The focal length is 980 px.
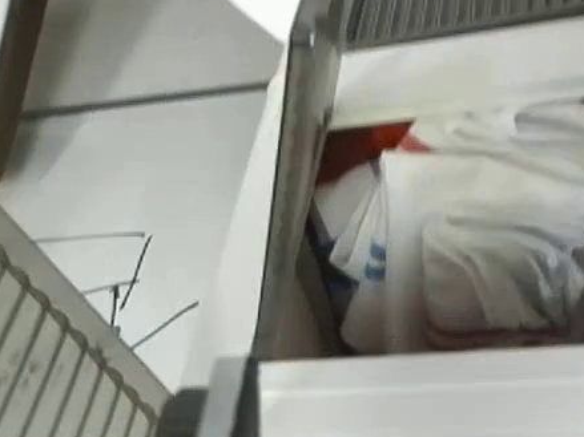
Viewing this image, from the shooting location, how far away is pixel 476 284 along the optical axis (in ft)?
1.988

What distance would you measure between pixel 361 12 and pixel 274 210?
358 mm

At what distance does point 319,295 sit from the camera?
2.185 ft

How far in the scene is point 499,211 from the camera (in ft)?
1.974

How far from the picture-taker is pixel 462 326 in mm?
618

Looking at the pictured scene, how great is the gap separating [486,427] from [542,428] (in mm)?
25

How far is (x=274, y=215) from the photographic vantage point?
0.415m

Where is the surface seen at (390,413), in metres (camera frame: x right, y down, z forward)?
(0.046, 0.092, 0.452)

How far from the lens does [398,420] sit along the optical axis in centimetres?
44.8

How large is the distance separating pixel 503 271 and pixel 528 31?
6.56 inches

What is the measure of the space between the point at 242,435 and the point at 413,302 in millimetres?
512

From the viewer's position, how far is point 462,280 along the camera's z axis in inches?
24.15

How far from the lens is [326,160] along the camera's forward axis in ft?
2.158

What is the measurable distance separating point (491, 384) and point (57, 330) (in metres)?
0.199

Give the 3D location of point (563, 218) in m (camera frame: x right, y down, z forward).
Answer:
(0.165, 0.000, 0.588)

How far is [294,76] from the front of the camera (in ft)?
1.207

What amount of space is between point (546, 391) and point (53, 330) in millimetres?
218

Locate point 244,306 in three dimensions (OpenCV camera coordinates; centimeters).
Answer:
(-2.3, 4.4, 47.9)
